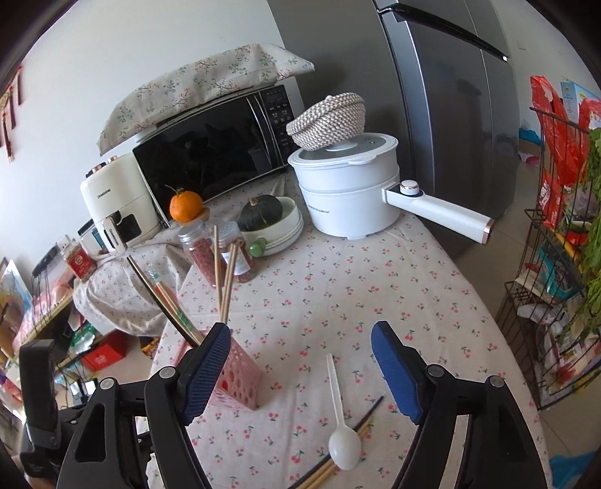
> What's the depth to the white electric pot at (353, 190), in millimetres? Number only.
397
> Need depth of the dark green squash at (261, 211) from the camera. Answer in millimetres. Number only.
482
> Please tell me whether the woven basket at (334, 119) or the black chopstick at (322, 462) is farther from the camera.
woven basket
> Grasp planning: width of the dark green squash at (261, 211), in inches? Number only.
4
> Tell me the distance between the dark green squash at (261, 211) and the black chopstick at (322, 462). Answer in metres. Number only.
0.46
